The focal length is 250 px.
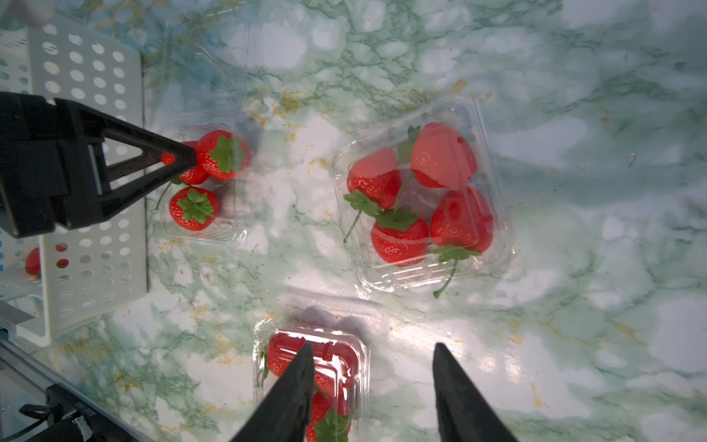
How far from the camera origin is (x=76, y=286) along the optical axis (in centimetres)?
24.8

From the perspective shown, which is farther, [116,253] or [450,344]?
[116,253]

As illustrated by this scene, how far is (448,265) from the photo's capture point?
0.604ft

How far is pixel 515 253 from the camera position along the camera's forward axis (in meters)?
0.17

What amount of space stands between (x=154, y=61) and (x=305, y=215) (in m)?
0.24

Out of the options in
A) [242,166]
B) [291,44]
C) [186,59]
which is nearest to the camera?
[291,44]

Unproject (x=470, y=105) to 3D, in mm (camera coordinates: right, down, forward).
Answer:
(82, -75, 168)

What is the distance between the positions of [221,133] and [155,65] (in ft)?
0.49

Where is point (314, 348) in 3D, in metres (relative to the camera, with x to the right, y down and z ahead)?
(-0.028, 0.090, 0.193)

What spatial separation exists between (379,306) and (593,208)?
15.9 centimetres

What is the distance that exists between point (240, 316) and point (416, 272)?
0.19 meters

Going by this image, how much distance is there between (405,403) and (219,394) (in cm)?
21.9

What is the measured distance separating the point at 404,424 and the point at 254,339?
161 millimetres

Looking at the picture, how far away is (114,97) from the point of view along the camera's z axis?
0.26 m

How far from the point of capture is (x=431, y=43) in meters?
0.17

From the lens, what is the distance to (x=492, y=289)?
174mm

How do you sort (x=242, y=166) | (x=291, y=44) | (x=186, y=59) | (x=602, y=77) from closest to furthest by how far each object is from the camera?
(x=602, y=77), (x=291, y=44), (x=242, y=166), (x=186, y=59)

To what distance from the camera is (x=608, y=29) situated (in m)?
0.14

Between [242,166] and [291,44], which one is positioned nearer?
[291,44]

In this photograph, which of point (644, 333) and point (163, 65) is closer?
point (644, 333)

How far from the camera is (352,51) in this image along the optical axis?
0.640ft

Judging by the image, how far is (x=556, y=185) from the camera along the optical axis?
15.5cm

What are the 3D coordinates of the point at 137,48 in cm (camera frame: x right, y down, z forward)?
(-24.1, -18.0, 28.7)
